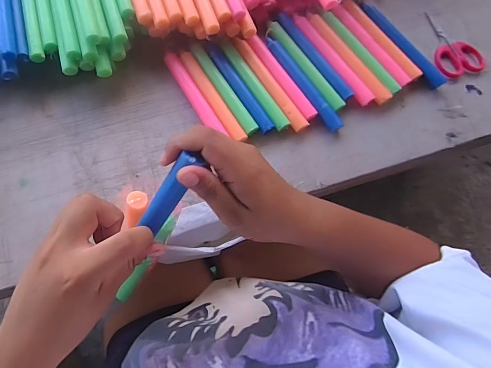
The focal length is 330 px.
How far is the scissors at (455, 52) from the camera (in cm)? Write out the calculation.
Opposite edges: (426, 18), (485, 61)
Actual size parallel to the image plane ≈ 10.6 cm
Size in the image = √((485 - 426)² + (61 - 18)²) = 73 px
Distance from the camera = focal length × actual size / size in the image = 330 × 10.6 / 73 = 47.9 cm
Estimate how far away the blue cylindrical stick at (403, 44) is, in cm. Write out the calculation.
Opposite edges: (363, 1), (438, 87)
Actual size parallel to the image plane ≈ 16.2 cm
Size in the image = √((438 - 363)² + (87 - 1)²) = 114 px
Distance from the camera = focal length × actual size / size in the image = 330 × 16.2 / 114 = 46.9 cm
